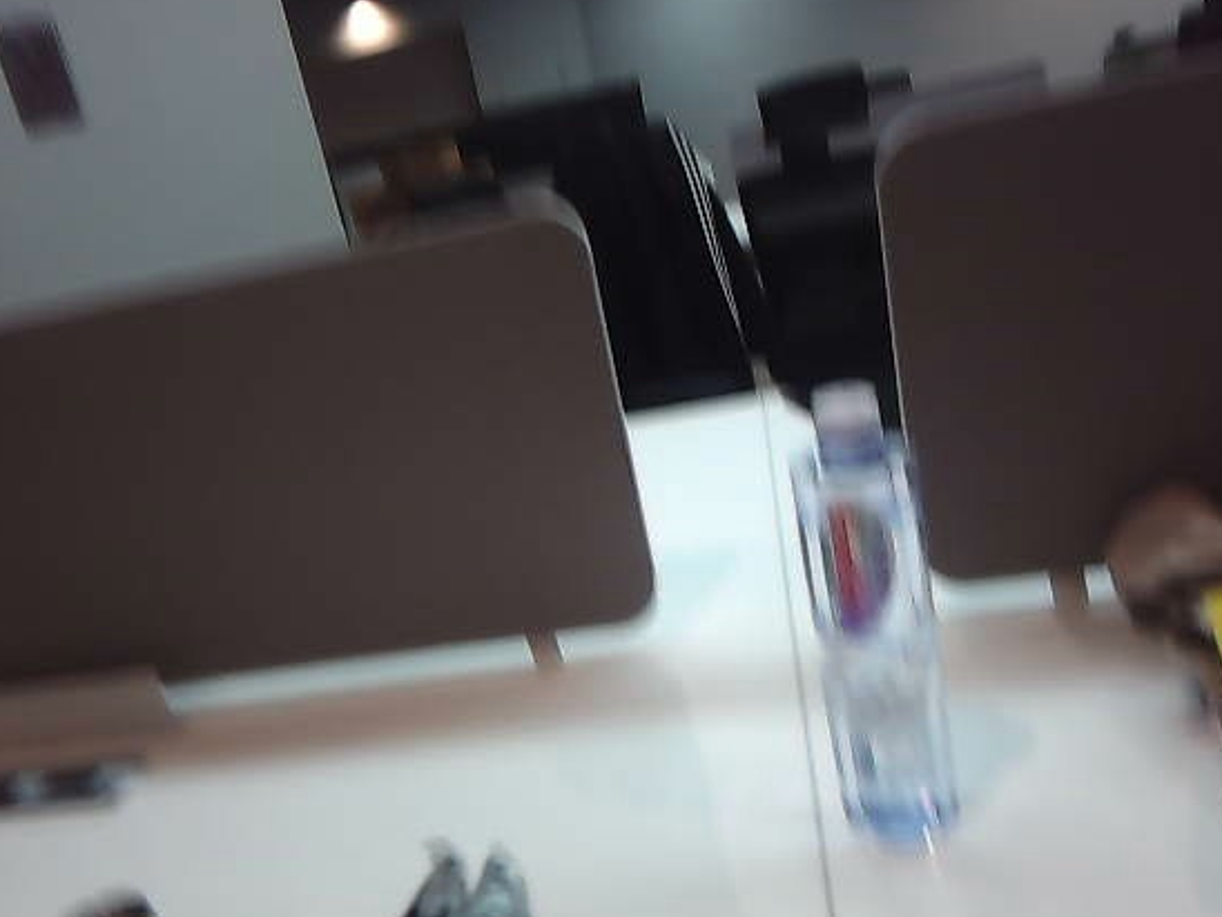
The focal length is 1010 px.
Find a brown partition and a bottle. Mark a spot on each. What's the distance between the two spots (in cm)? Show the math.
Brown partition: pixel (248, 462), depth ≈ 79.6 cm
Bottle: pixel (875, 621), depth ≈ 51.6 cm
Difference across the image ≈ 41.6 cm
Depth difference = 79.6 − 51.6 = 28.0 cm
Straight-line distance = √(difference across the image² + depth difference²) = √(41.6² + 28.0²) = 50.1 cm
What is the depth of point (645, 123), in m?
2.745
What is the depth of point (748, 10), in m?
4.244
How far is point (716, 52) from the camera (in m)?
4.331
